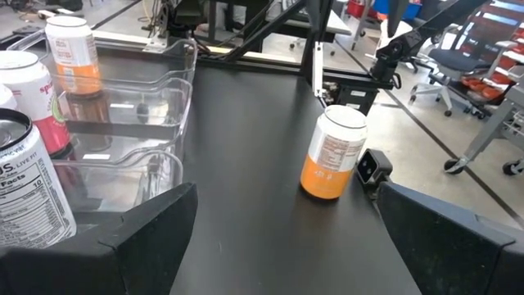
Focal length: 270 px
Required end-effector translation to the pink-red can?
A) 0.277 meters to the right, 0.035 meters up, 0.206 meters forward
B) 0.277 meters to the left, 0.035 meters down, 0.206 meters forward
C) 0.277 meters to the right, 0.035 meters down, 0.206 meters forward
D) 0.277 meters to the left, 0.035 meters up, 0.206 meters forward
Answer:
D
